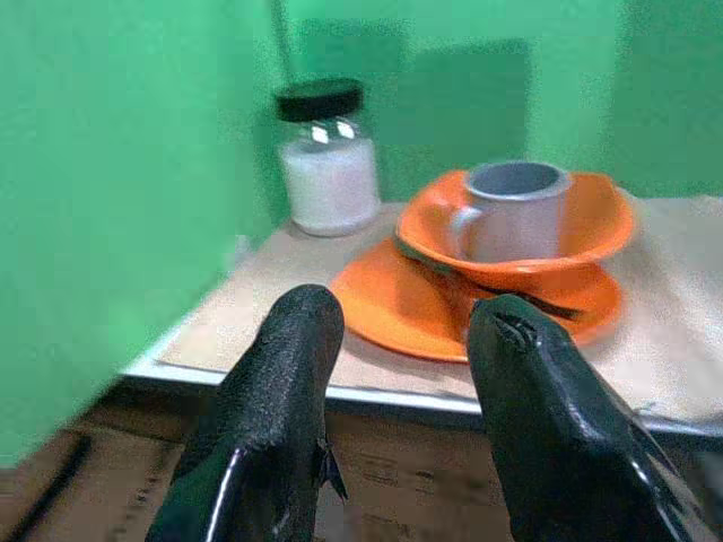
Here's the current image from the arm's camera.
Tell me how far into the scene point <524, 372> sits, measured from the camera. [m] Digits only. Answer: 0.070
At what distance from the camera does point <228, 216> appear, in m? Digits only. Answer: 0.467
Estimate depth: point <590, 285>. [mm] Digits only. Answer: 365
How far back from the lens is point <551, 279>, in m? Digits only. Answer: 0.369
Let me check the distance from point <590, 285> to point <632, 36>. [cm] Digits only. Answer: 26.4
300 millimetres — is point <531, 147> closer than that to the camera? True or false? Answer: false
